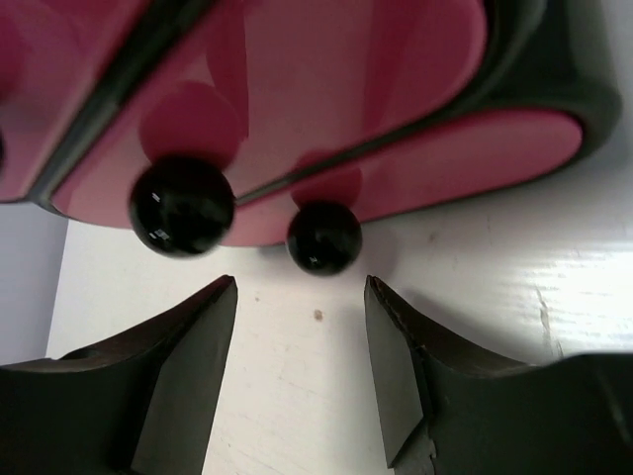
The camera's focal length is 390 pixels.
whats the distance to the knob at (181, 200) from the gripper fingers 6.0 cm
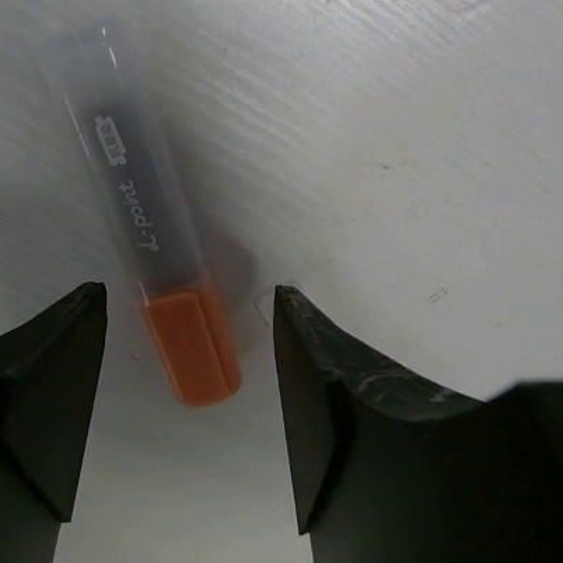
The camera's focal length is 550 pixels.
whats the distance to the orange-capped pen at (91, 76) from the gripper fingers 6.2 cm
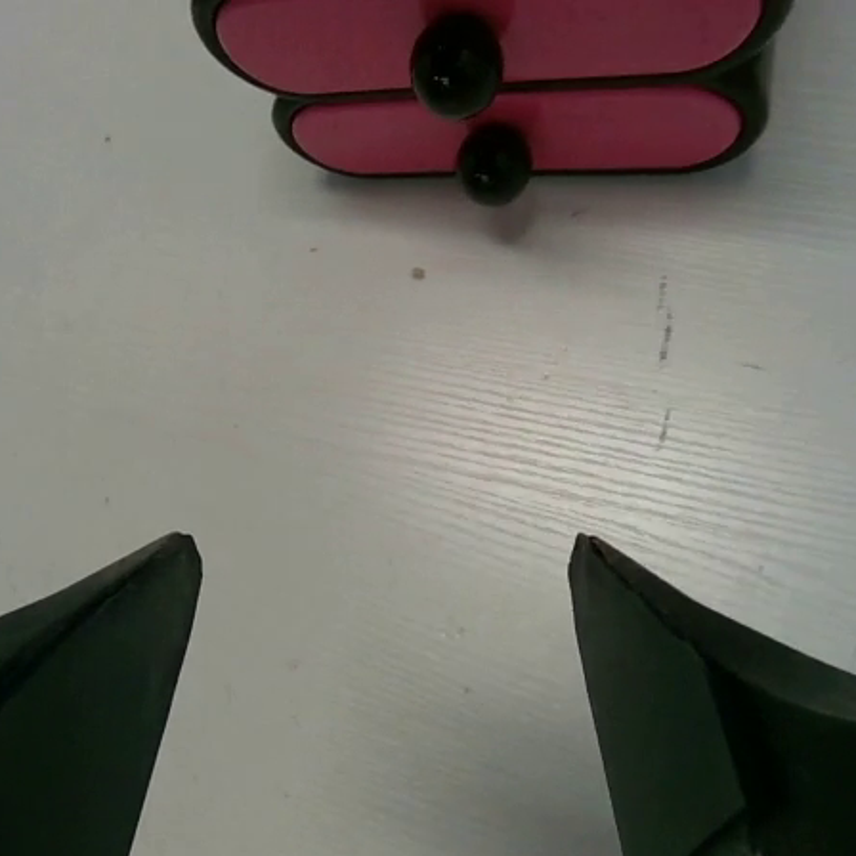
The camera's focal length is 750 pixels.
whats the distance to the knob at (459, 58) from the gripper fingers 16.8 cm
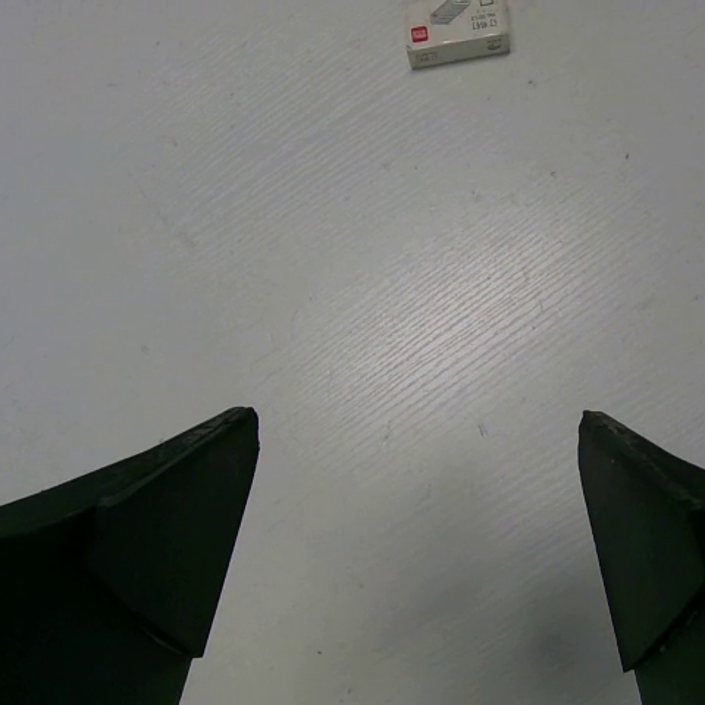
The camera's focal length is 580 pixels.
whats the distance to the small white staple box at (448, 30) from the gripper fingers 24.6 cm
